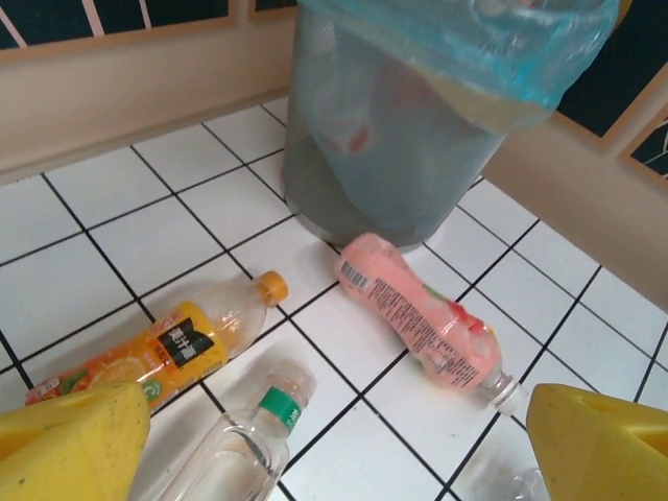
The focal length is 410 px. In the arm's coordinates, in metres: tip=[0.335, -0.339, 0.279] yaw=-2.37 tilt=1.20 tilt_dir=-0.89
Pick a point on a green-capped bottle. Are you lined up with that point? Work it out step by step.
Green-capped bottle: pixel (252, 444)
Where the gripper would land if it went straight down: below the picture
Offset right in the picture ≈ -0.006 m
Offset up in the picture ≈ 0.066 m
Picture right, in the arm's axes = (cos(yaw), sin(yaw)) = (cos(-2.37), sin(-2.37)) = (-0.717, -0.697)
Picture up, in the arm's axes = (-sin(yaw), cos(yaw)) = (0.697, -0.717)
Move = offset right * picture right + offset up * picture up = -0.006 * (-0.717, -0.697) + 0.066 * (0.697, -0.717) = (0.050, -0.043) m
Target = tip + move = (0.335, -0.339) + (0.050, -0.043) = (0.385, -0.382) m
Length of the move = sqrt(0.050^2 + (-0.043)^2) = 0.066 m
Lined up (within 0.02 m)? 0.066 >= 0.02, so no
